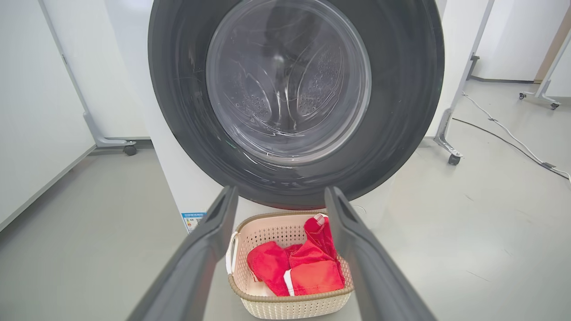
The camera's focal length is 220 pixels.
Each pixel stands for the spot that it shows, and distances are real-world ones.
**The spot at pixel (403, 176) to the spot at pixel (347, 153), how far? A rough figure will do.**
64 centimeters

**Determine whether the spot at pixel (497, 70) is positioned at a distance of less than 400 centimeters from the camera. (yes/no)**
yes

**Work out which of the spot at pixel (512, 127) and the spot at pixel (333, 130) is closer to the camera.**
the spot at pixel (333, 130)

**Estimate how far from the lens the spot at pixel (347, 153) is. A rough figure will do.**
45 centimeters

